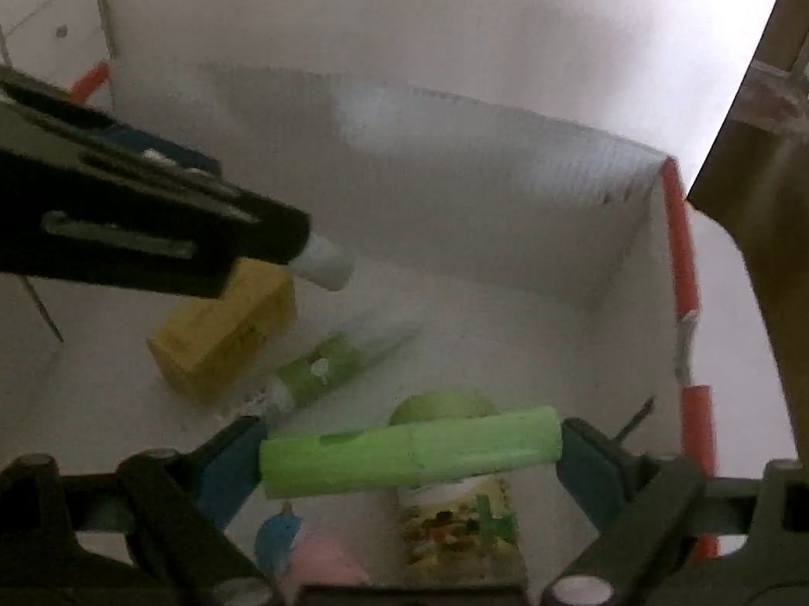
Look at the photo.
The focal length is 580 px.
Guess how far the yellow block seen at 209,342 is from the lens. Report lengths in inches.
9.2 inches.
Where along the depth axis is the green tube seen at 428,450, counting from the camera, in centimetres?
The camera is 14.1 centimetres from the green tube seen at 428,450.
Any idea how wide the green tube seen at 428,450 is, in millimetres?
I'd estimate 16 millimetres.
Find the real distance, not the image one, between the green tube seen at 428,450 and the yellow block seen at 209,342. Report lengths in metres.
Best guess: 0.130 metres.
